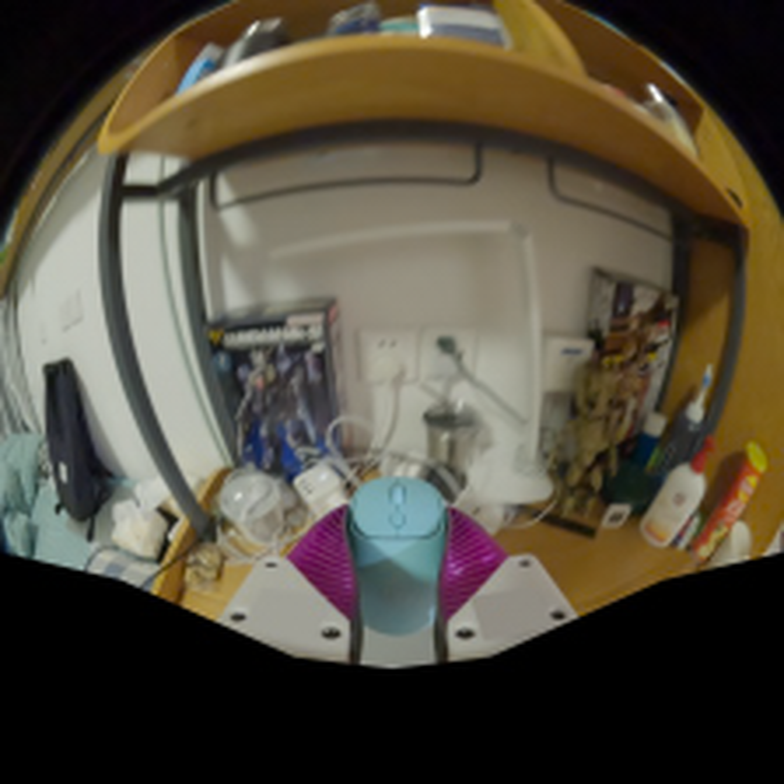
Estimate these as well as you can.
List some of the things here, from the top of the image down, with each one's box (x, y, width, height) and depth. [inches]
Gundam model box: [210, 298, 133, 185]; 15.8 in
white power adapter: [368, 354, 38, 31]; 18.6 in
coiled white cable: [326, 374, 73, 116]; 21.5 in
metal cup: [424, 402, 56, 81]; 17.3 in
white power adapter: [294, 462, 56, 60]; 16.9 in
coiled white cable: [217, 514, 98, 50]; 16.2 in

